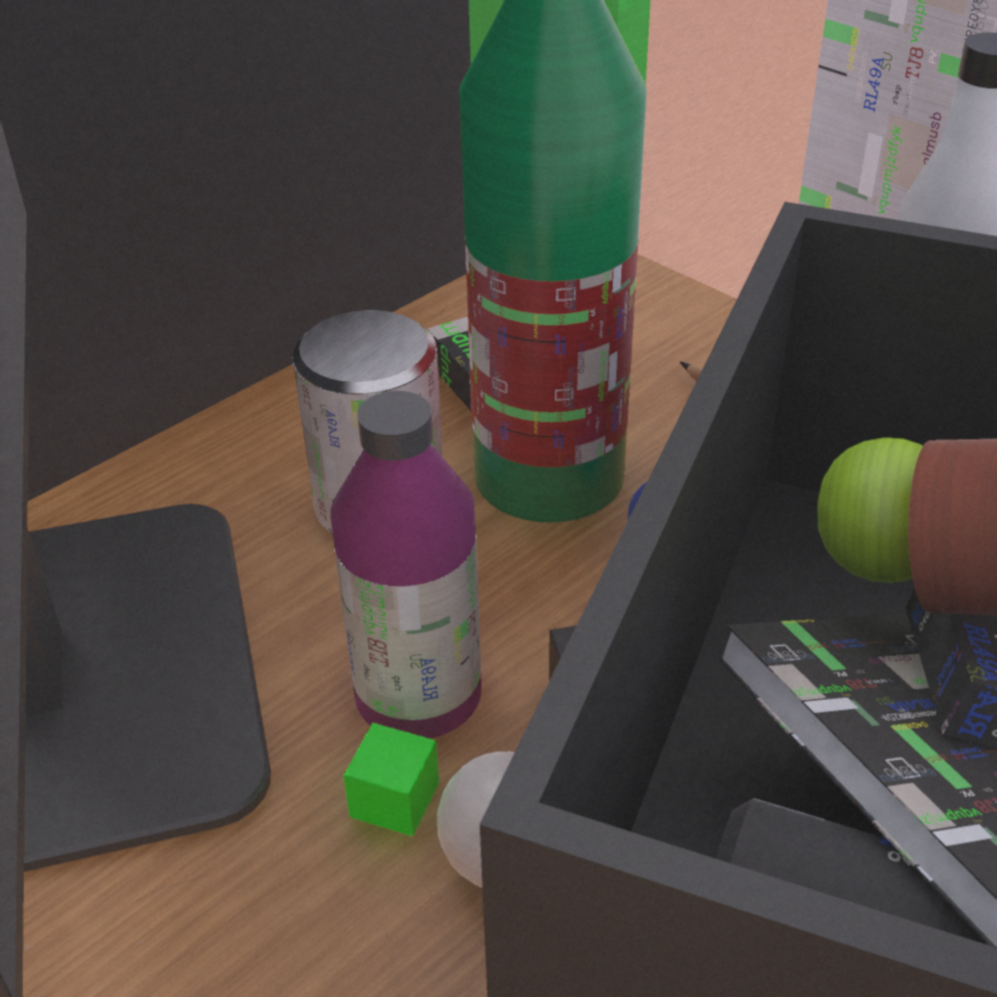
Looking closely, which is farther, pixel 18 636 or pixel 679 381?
pixel 679 381

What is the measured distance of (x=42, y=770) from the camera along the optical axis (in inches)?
23.25

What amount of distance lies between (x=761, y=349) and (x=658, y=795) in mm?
208

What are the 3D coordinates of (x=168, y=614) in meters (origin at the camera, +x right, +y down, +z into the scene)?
(-0.168, 0.059, 0.665)

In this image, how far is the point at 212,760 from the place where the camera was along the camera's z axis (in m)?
0.59

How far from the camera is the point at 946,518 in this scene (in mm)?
474

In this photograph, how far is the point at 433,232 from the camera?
41.74 inches

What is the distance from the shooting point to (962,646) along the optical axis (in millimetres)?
509

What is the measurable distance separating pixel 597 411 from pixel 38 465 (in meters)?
0.42

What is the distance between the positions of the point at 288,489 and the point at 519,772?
1.310 feet

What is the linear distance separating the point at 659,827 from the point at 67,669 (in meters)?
0.29

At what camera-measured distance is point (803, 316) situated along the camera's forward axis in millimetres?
675

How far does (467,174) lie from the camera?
0.62 meters

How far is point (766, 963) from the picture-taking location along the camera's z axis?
1.187 ft

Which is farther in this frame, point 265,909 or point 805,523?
point 805,523

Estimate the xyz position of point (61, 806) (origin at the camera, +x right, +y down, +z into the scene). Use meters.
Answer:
(-0.193, 0.136, 0.575)

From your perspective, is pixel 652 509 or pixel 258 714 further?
pixel 258 714

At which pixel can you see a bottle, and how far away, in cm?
(408,573), 54.3 cm
